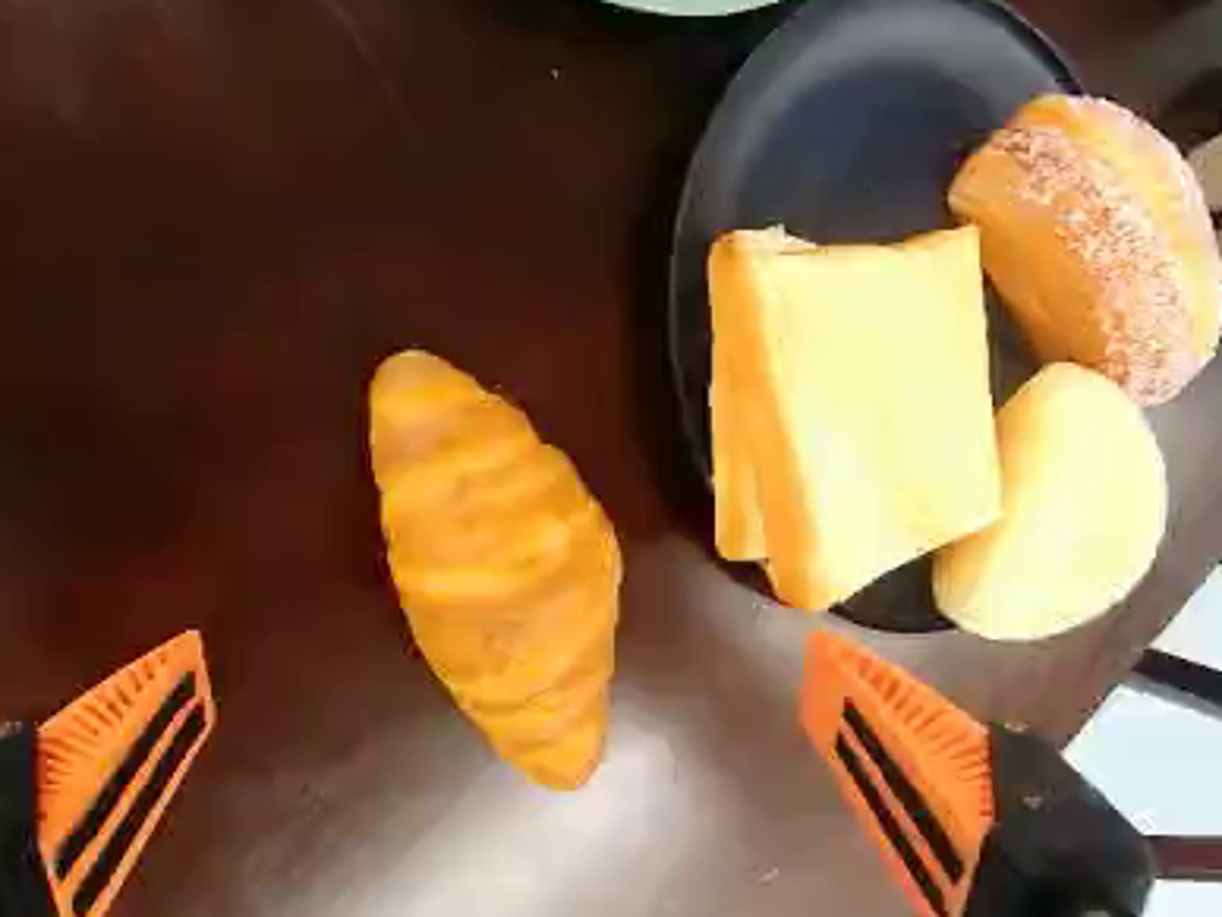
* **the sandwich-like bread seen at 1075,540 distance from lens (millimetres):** 278
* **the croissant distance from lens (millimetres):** 204
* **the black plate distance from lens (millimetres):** 285
